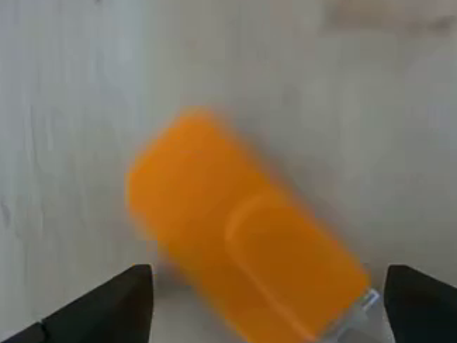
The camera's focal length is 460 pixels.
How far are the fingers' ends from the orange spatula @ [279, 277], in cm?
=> 0.4 cm from the fingertips.
